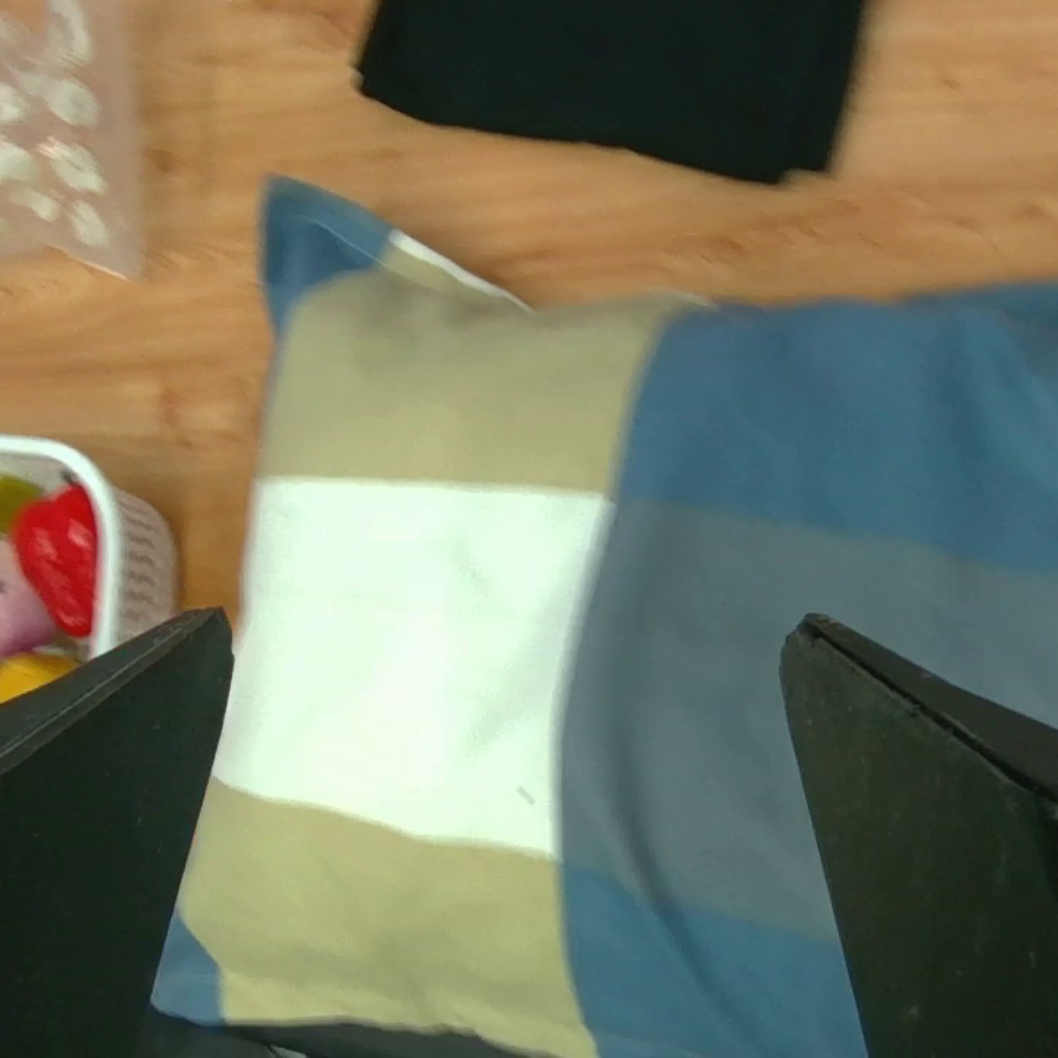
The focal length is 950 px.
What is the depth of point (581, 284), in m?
0.543
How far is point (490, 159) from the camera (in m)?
0.576
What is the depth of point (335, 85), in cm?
62.6
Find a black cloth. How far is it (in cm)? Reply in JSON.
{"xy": [700, 83], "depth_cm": 51.6}
